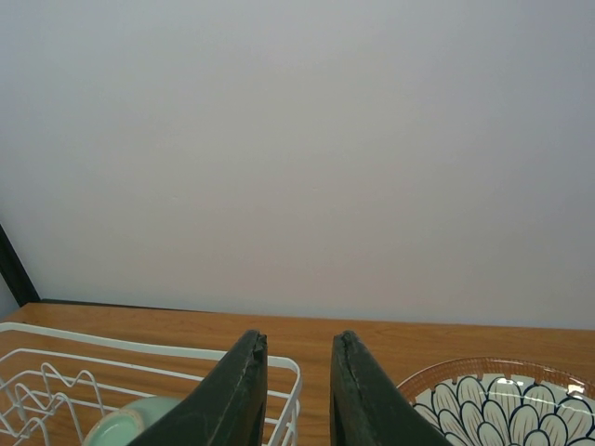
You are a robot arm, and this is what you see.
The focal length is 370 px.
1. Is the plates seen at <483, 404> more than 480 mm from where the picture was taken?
no
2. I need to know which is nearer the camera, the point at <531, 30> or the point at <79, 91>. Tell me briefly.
Looks like the point at <531, 30>.
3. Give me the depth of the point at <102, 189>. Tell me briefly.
About 572 mm from the camera.
